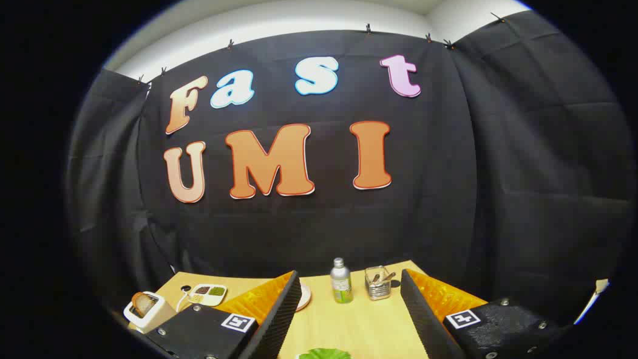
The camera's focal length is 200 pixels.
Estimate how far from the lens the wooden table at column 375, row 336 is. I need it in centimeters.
34.1 centimeters

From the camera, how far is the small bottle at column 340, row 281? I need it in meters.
0.520 meters

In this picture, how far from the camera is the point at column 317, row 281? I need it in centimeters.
72.1 centimeters

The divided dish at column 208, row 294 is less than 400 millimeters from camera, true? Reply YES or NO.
NO

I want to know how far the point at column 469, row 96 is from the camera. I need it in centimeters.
67.3 centimeters

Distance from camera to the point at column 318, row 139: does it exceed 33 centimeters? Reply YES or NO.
YES

